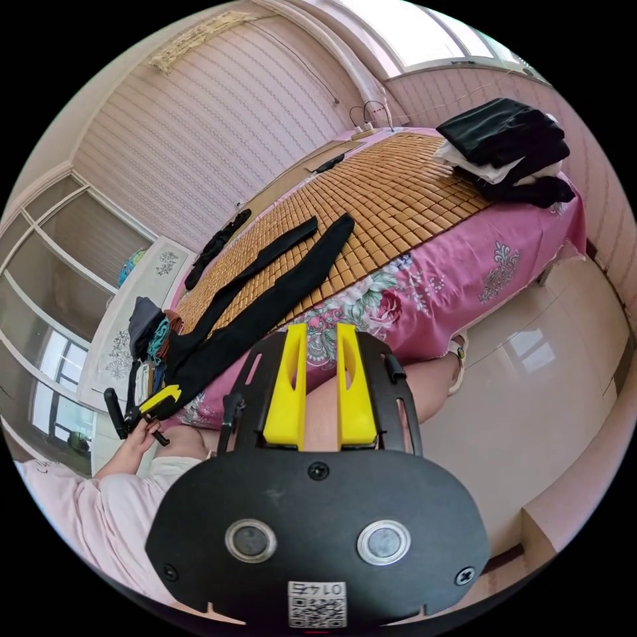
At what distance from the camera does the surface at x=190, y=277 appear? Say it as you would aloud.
one thousand ninety-four millimetres
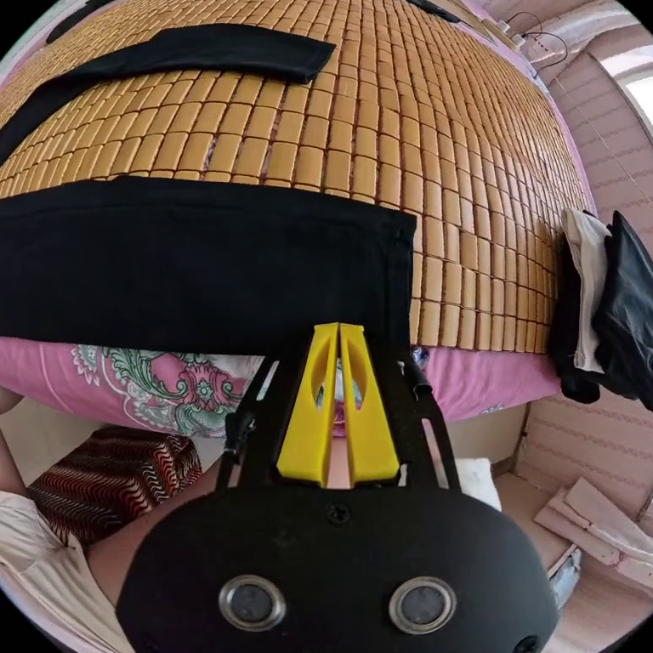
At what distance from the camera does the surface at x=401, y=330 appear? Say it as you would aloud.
one hundred seventy-two millimetres
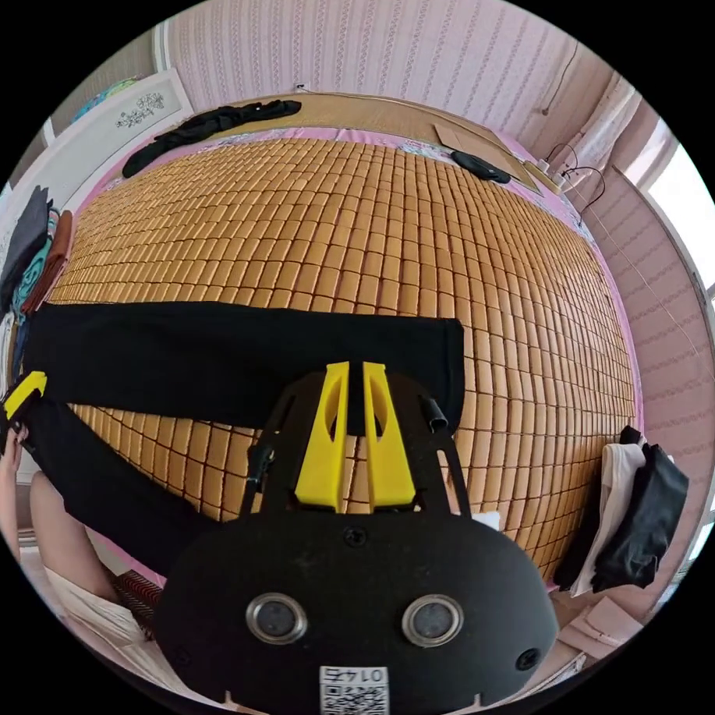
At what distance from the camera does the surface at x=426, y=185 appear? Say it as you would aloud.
three hundred four millimetres
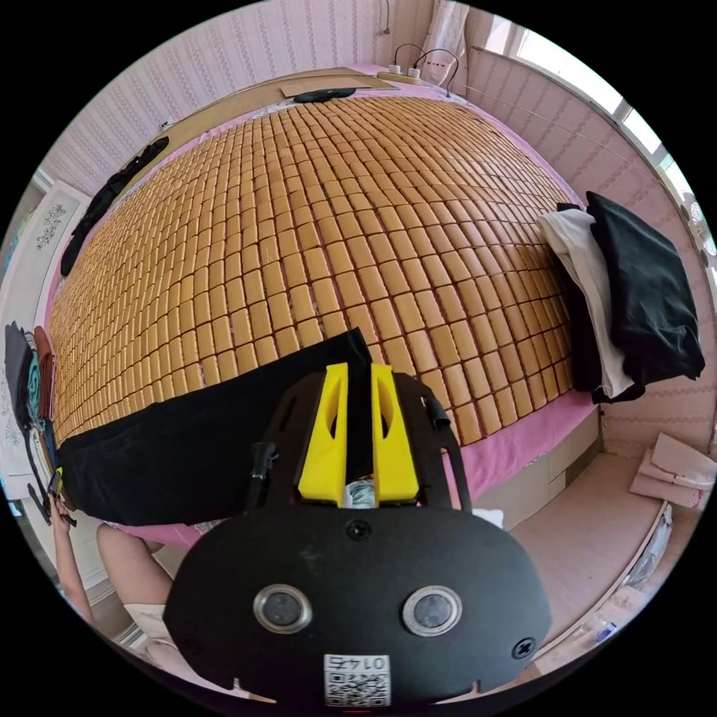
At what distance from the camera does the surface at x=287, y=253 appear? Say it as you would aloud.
one hundred eighty-five millimetres
